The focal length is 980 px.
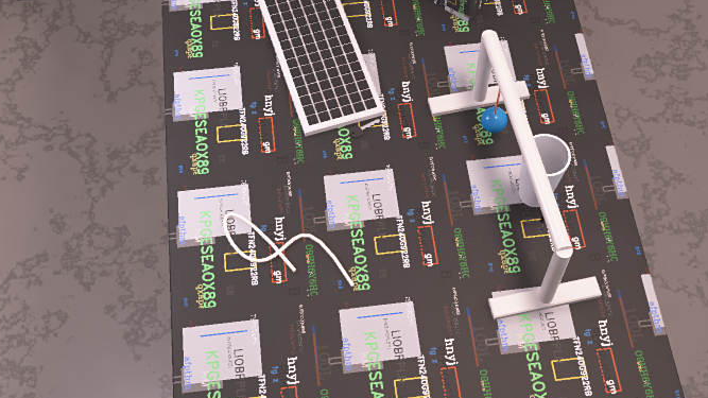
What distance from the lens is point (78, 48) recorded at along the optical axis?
2.64 metres

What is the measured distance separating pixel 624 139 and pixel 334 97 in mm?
1173

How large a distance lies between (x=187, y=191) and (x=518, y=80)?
55.5 cm

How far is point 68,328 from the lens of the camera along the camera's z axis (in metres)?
2.26

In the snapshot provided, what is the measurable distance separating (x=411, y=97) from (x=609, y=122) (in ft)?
3.59

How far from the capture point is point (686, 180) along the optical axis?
2418 millimetres

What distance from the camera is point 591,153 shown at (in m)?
1.51

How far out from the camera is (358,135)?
60.26 inches

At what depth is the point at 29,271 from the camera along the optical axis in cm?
233.2

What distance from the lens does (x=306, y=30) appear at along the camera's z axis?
1.61m

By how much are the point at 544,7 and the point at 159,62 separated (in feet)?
4.18

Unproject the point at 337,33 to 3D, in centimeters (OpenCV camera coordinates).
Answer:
(-2.8, -27.1, 161.3)

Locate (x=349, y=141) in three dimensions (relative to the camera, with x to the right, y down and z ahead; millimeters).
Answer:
(-7, -89, 1530)

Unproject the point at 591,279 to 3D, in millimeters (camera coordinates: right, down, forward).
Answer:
(341, 116, 1399)

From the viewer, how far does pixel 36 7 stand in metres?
2.71

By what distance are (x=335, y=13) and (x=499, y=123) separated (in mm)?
352

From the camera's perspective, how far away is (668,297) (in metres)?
2.27
